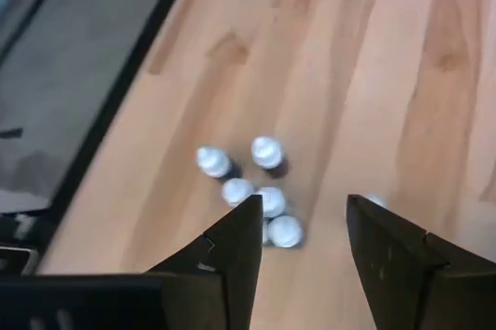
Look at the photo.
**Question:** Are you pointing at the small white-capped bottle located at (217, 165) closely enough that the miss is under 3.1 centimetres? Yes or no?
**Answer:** No.

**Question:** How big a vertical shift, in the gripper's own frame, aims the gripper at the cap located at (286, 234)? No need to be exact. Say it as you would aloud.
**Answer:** Down four centimetres.

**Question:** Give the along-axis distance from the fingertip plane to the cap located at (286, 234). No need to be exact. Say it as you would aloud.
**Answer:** Five centimetres.

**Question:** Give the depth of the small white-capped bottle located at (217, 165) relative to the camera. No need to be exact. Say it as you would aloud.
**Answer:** Nineteen centimetres.

